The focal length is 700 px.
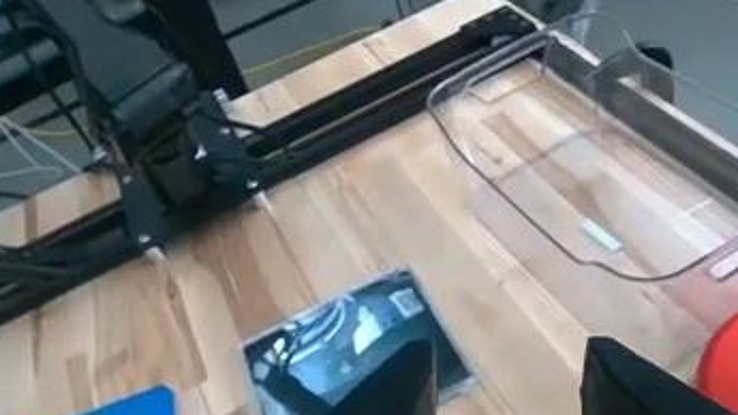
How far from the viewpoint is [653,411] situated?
7.2 centimetres

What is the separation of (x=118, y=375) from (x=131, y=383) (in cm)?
1.9

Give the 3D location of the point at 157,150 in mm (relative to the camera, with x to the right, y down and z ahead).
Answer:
(-182, -49, 629)

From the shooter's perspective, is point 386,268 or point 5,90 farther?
point 5,90

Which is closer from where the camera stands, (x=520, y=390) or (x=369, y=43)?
(x=520, y=390)

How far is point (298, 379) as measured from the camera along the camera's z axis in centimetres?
50.1

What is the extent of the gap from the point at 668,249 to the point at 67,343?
0.495m

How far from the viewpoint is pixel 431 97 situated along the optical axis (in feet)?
2.293

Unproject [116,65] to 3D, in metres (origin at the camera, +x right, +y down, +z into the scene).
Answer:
(-0.191, -0.108, 0.557)

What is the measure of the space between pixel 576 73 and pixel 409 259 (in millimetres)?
257

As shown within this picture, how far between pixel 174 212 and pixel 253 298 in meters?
0.136

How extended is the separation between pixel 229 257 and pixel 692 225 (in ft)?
1.268

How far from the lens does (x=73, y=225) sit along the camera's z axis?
2.301ft

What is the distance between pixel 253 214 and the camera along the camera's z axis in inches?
25.94

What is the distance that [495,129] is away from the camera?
0.646 meters

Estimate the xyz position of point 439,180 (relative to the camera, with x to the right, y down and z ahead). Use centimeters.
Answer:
(6.5, -2.3, 61.6)

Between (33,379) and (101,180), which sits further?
(101,180)

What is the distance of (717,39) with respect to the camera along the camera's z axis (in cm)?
211.0

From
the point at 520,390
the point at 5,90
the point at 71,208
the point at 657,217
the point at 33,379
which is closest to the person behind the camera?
the point at 520,390

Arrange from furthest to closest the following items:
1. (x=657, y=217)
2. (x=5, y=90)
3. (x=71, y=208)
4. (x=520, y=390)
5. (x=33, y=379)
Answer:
(x=5, y=90) > (x=71, y=208) > (x=33, y=379) > (x=657, y=217) > (x=520, y=390)

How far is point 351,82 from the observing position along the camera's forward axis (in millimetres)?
778

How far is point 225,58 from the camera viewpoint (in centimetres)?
105.9

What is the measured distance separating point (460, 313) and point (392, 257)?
0.088 meters
